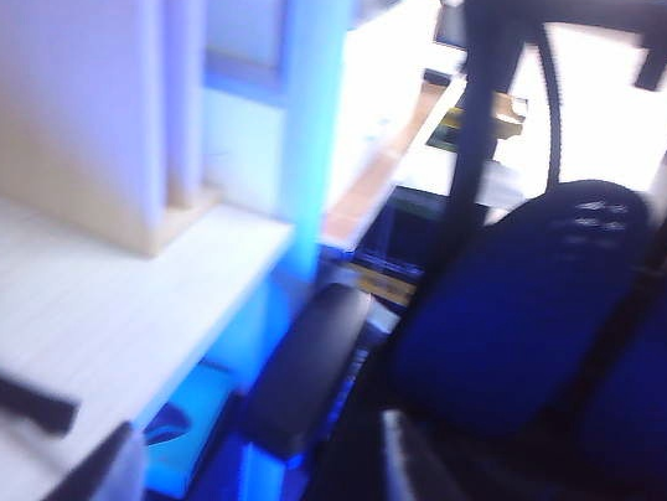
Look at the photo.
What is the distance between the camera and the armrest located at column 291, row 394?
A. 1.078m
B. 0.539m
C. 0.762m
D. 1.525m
B
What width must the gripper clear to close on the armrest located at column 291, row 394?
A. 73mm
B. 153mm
A
